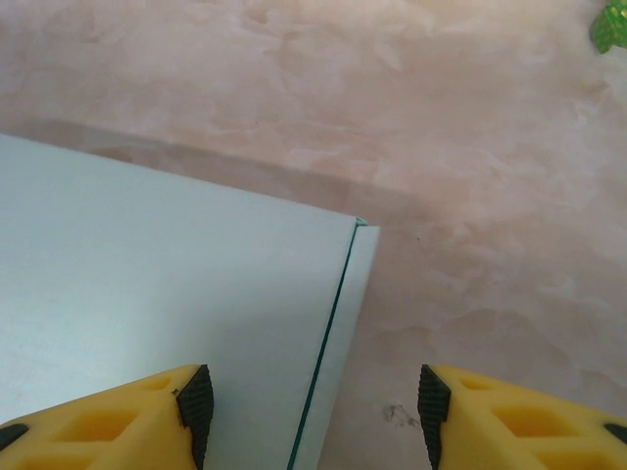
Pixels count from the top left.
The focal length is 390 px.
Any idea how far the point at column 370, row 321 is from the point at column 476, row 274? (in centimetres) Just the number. 4.3
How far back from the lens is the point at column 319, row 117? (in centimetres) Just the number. 16.8
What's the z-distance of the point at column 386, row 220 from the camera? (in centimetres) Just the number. 15.2
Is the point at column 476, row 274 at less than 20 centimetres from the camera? Yes.
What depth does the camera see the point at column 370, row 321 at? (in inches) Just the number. 5.6
